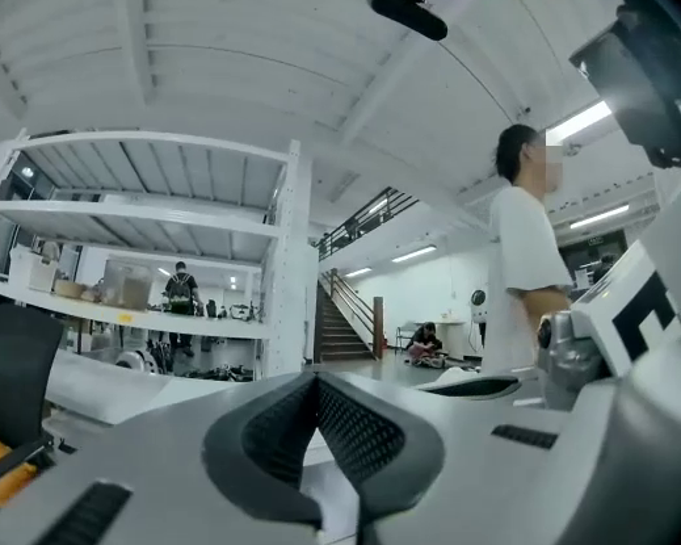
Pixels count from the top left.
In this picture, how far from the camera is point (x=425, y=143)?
1.880 meters
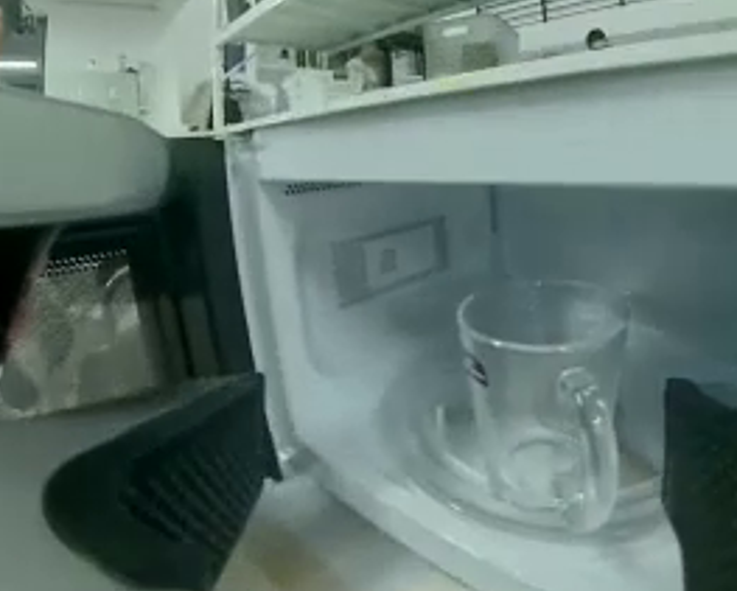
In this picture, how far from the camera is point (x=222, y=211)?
0.251 meters
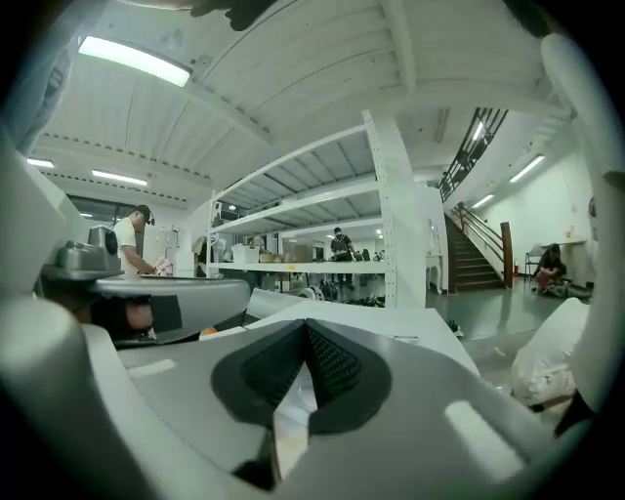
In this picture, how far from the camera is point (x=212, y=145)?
1.840 meters
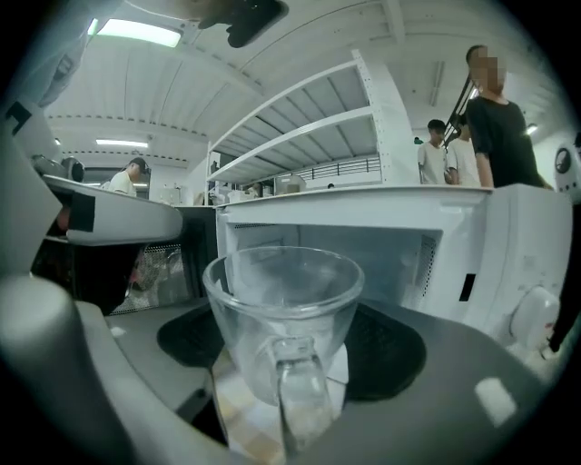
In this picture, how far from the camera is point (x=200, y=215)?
0.205 meters
